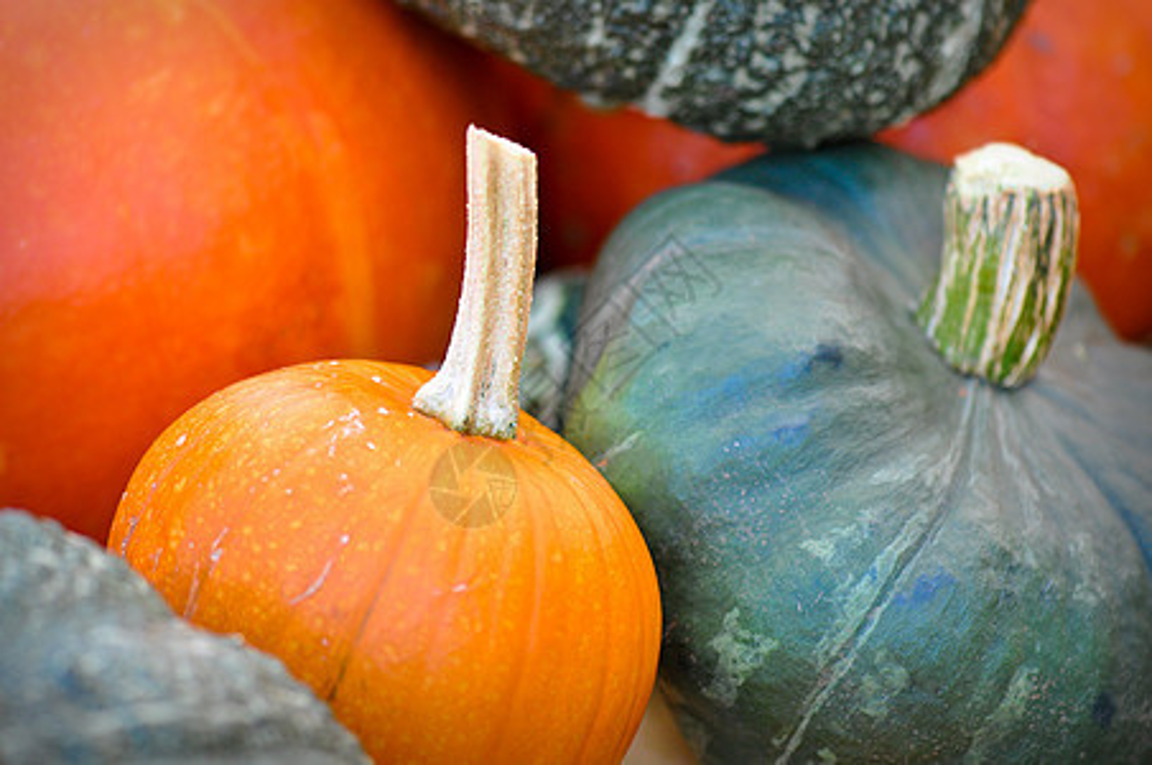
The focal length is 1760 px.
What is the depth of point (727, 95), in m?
0.42
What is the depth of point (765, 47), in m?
0.40
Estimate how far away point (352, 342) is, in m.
0.42
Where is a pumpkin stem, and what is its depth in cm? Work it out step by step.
Position in the image: (490, 294)
Edge pixels: (472, 434), (508, 141)
Size in the image = √((508 − 472)² + (434 − 141)²) = 295 px
Real size ≈ 5.6 cm
Distance = focal length × real size / size in the image = 1760 × 5.6 / 295 = 33.4 cm
